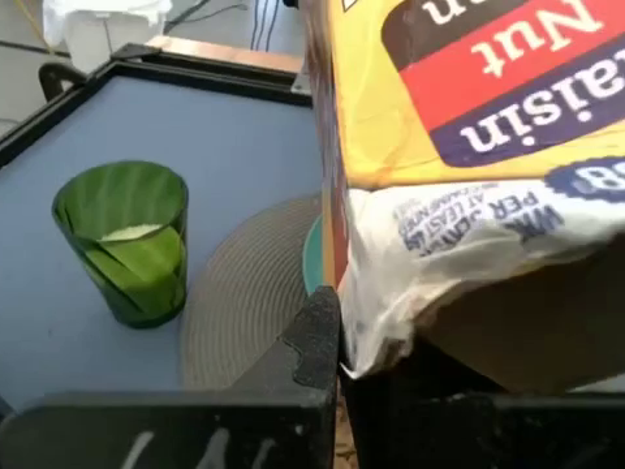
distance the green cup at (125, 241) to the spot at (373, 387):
239 mm.
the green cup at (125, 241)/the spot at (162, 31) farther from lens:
The spot at (162, 31).
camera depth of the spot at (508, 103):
70 mm.
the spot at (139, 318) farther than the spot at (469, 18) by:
248 mm.
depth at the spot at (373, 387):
71 mm.
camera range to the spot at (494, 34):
75 mm.
